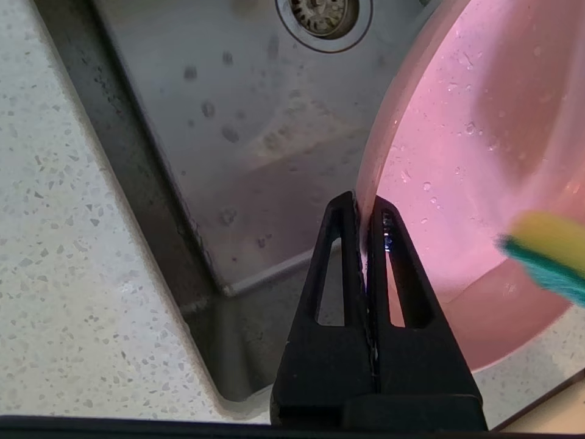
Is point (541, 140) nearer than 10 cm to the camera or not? No.
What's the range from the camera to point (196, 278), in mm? Depth: 426 mm.
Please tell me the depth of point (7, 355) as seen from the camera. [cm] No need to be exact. Somewhere near 20 cm.
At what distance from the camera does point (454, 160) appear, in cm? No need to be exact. Depth: 17 cm.
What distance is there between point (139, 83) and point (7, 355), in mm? 301 mm
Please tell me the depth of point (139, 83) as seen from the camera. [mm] Close to 419 mm.
